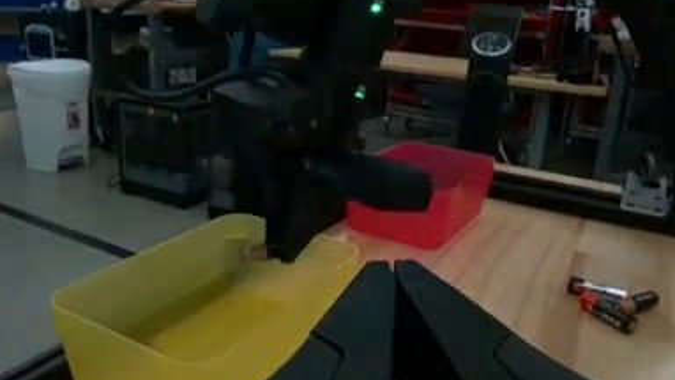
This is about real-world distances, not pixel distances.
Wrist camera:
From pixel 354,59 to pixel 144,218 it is 258.6 cm.
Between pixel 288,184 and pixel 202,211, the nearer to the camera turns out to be pixel 288,184.
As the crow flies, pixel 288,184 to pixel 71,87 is 330.4 cm.
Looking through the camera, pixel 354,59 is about 37.8 cm away.
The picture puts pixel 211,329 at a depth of 42.9 cm.
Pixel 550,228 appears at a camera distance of 67.1 cm.
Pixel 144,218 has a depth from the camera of 277.5 cm.
